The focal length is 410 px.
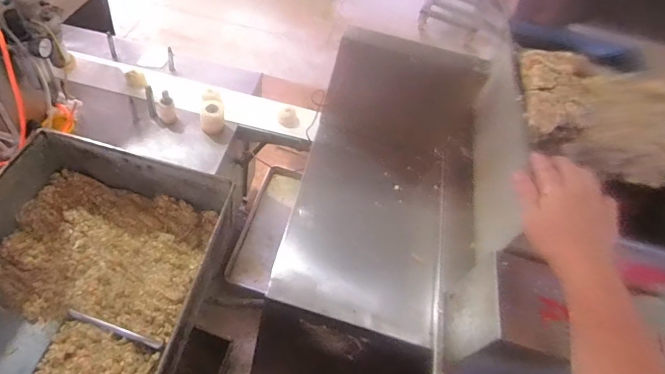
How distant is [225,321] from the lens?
1552 mm

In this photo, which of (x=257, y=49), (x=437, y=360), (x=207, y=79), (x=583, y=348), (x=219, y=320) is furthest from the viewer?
(x=257, y=49)

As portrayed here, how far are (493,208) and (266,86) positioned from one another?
1.83 meters

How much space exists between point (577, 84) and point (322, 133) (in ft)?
1.56

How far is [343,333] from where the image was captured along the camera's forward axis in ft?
2.38

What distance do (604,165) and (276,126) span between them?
0.86m

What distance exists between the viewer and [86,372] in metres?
0.66

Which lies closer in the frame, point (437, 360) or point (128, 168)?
point (437, 360)

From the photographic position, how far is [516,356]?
52.8 cm

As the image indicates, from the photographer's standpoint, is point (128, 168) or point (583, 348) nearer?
point (583, 348)

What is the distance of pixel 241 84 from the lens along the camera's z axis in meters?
1.38

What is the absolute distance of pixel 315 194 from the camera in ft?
2.73

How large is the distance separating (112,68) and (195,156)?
18.10 inches

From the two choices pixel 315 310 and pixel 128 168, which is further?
pixel 128 168

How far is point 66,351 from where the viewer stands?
2.266 ft

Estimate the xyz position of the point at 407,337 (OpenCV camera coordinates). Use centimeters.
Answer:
(11.2, 23.3, 68.3)

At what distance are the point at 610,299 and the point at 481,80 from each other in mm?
439

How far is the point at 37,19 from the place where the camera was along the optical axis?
909 millimetres

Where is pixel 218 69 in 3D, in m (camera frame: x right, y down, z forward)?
(-0.395, -0.403, 1.353)

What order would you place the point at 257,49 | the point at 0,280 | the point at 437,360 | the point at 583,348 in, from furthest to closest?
the point at 257,49 > the point at 0,280 > the point at 437,360 > the point at 583,348

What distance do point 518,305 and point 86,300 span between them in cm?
75.5

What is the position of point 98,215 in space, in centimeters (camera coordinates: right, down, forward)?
(-52.6, 6.3, 87.3)

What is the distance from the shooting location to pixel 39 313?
2.518 feet
